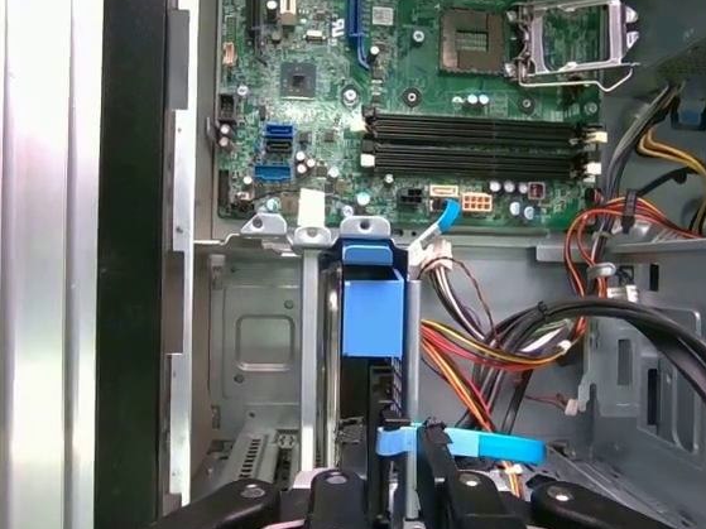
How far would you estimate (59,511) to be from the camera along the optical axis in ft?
1.025

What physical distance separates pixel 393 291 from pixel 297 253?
37 mm

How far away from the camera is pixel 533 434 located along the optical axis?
33.5cm

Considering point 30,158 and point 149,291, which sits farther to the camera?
point 30,158

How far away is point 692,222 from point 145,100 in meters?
0.322

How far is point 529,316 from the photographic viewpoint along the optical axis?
0.919 feet

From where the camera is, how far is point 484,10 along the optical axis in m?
0.318

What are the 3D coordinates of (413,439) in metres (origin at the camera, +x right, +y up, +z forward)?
(0.020, -0.059, 0.166)

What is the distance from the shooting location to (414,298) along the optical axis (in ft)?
0.598

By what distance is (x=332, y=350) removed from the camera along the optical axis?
176mm

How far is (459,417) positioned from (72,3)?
0.366 m

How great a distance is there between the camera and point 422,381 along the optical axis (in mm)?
328

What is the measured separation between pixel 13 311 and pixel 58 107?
132 millimetres

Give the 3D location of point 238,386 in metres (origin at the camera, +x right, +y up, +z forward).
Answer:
(-0.074, -0.078, 0.319)

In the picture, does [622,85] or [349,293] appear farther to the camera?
[622,85]

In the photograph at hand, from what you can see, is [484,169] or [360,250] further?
[484,169]

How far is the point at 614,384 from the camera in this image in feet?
0.924
